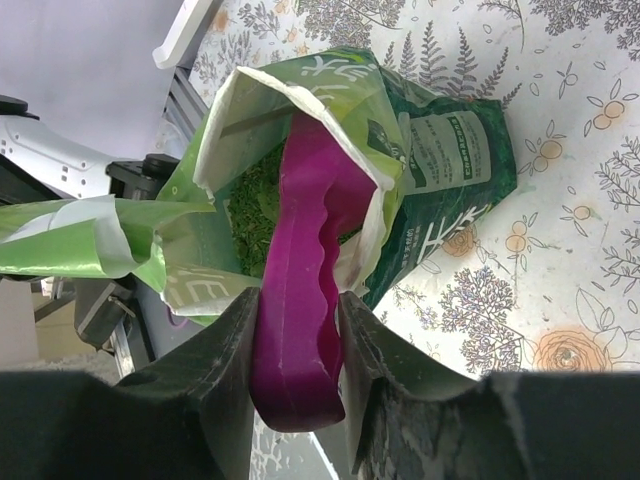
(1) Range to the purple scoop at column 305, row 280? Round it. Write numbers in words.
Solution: thirteen centimetres
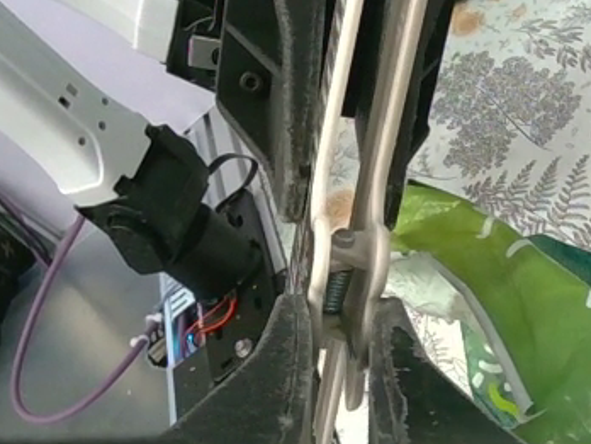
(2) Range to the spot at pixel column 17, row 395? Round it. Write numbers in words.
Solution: seventy-four centimetres
